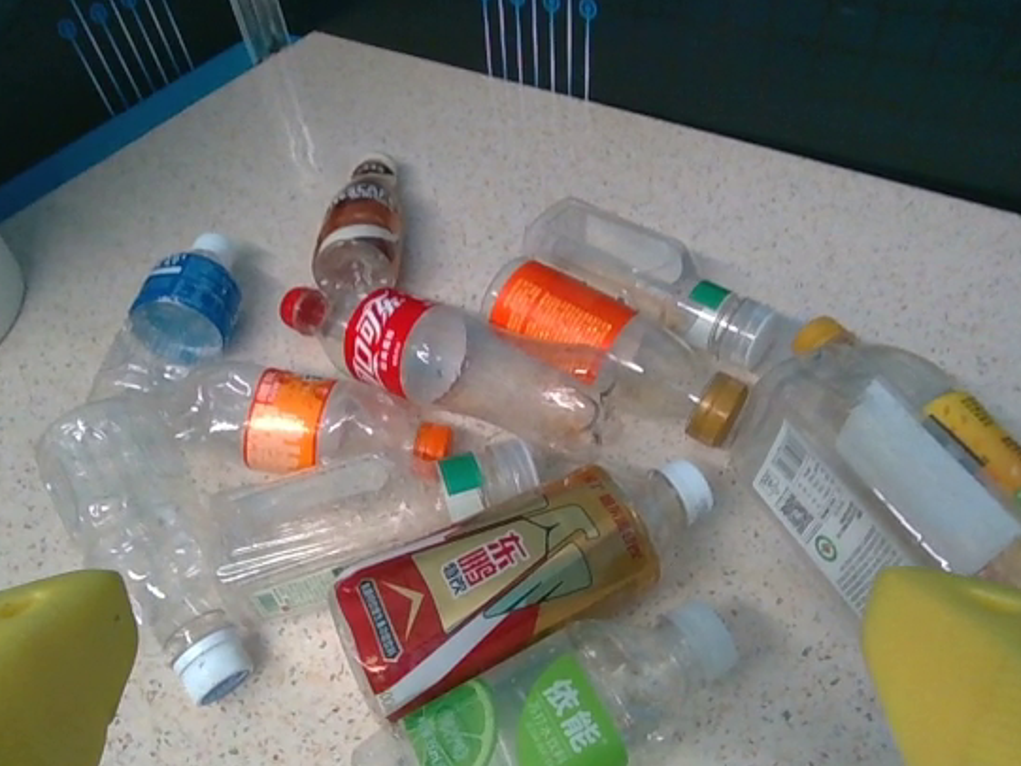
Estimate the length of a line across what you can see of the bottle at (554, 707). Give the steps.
Physical span ≈ 14.8 cm
Endpoints: (367, 740), (713, 680)
Span in pixels = sqrt((713 - 367)^2 + (740 - 680)^2) = 351 px
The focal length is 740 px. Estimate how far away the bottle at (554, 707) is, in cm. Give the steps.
Depth = focal length * physical span / span in pixels = 740 * 14.8 / 351 = 31.2 cm
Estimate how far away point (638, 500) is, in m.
0.35
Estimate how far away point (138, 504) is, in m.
0.36
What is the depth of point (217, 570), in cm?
35.6
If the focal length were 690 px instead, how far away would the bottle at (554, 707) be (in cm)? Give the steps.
Depth = focal length * physical span / span in pixels = 690 * 14.8 / 351 = 29.1 cm
